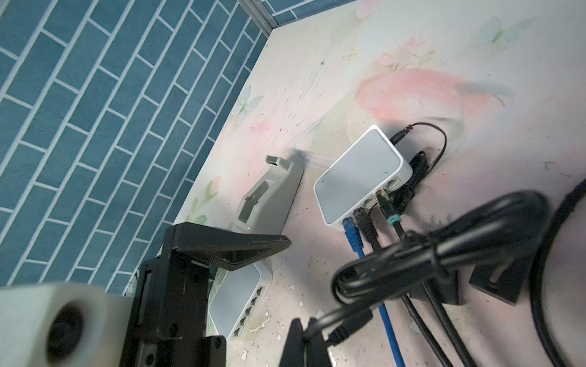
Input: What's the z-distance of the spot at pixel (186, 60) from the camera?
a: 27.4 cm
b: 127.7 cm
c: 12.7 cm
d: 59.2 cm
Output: d
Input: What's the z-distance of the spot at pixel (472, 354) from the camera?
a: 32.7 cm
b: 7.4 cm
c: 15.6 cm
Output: c
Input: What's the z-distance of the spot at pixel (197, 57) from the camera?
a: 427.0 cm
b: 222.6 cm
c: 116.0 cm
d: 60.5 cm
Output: d
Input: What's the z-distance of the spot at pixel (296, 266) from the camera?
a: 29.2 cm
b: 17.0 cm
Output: a
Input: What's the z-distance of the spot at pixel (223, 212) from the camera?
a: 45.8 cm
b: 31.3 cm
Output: a
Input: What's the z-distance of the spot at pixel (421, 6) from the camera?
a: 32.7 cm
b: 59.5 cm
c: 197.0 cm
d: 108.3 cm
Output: a
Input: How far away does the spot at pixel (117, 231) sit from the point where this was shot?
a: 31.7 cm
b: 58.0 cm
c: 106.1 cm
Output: b
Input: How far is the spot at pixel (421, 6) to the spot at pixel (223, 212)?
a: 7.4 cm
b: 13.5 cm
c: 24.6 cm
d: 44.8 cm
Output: d
